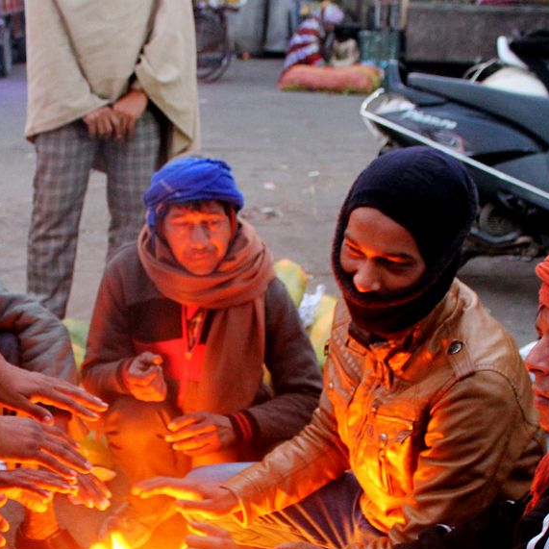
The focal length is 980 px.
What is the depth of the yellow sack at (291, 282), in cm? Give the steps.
Edge pixels: (276, 261), (301, 300)
True size ≈ 24.0 cm
Size in the image = √((301 − 276)² + (300 − 261)²) = 46 px
Depth = focal length × true size / size in the image = 980 × 24.0 / 46 = 511.3 cm
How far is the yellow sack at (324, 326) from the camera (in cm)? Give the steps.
Edge pixels: (332, 296), (318, 364)
True size ≈ 33.7 cm
Size in the image = √((332 − 318)² + (364 − 296)²) = 69 px
Depth = focal length × true size / size in the image = 980 × 33.7 / 69 = 478.6 cm
